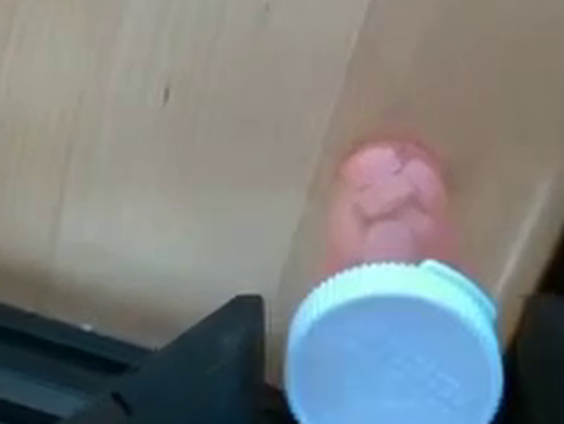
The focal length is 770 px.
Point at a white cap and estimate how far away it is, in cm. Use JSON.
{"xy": [393, 348], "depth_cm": 9.0}
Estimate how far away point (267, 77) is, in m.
0.145
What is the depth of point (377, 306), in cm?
8.9
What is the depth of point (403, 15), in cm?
13.8
